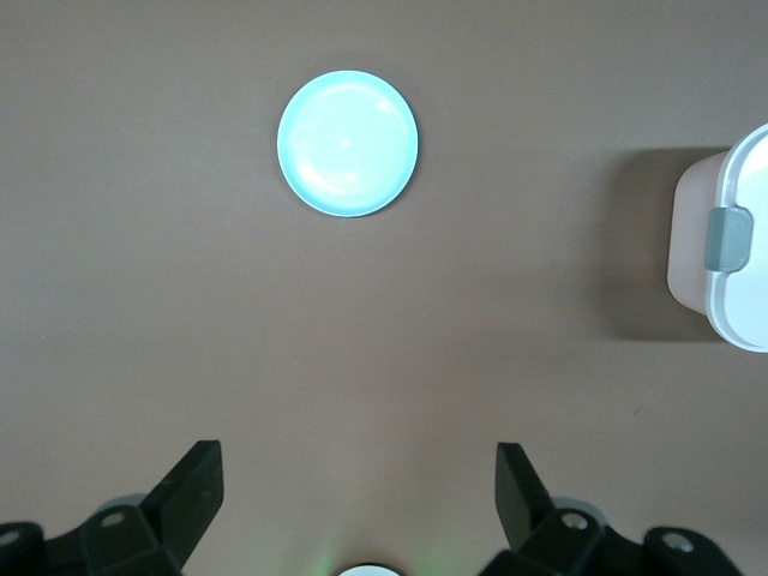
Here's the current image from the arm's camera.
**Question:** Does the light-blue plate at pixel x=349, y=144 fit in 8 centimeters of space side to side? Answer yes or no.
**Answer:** no

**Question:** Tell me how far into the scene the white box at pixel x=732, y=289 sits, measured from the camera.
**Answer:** The camera is 47.6 centimeters from the white box at pixel x=732, y=289.

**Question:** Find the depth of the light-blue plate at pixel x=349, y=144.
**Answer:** Roughly 61.6 centimeters.

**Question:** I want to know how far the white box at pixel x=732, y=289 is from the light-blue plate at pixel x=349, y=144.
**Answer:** It's about 47.1 centimeters.

